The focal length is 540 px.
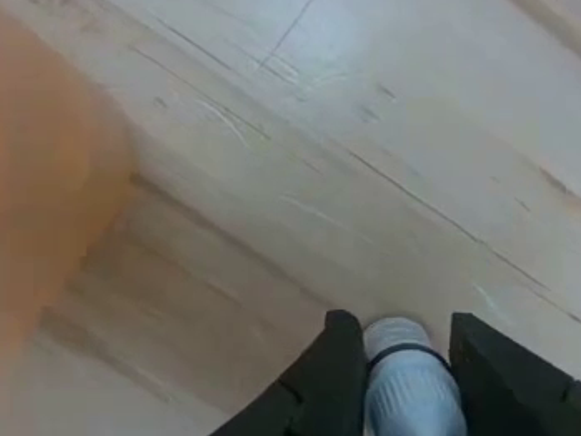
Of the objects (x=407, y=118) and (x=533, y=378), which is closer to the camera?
(x=533, y=378)

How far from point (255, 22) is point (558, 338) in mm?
101

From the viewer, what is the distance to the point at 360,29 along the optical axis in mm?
119

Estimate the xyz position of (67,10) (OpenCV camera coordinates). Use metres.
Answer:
(-0.046, -0.043, 0.121)

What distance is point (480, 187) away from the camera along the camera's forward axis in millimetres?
120

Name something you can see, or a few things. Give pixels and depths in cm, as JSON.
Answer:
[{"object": "small bottle", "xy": [412, 400], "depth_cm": 8.4}]

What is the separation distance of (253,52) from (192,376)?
0.243ft

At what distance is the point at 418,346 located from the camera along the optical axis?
9.9 centimetres

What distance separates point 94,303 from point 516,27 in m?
0.113

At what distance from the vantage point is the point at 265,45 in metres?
0.120

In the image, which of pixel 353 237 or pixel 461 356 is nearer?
pixel 461 356

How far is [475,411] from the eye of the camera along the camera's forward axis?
82mm

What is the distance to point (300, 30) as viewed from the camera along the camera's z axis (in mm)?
119

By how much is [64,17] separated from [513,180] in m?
0.104

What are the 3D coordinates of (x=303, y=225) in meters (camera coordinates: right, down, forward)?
(0.003, 0.002, 0.123)

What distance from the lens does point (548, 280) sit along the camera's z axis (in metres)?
0.122

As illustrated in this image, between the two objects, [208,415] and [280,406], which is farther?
[208,415]

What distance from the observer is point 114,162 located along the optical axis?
0.400 feet
